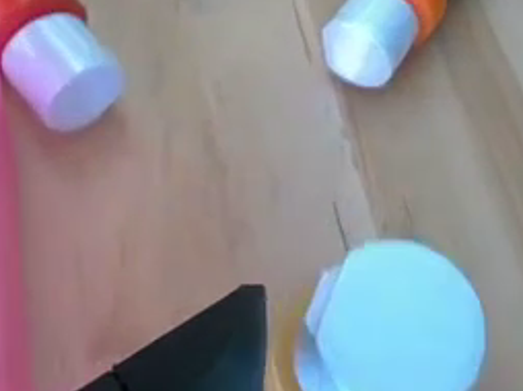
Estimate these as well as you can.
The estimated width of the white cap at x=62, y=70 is 0.031 m.
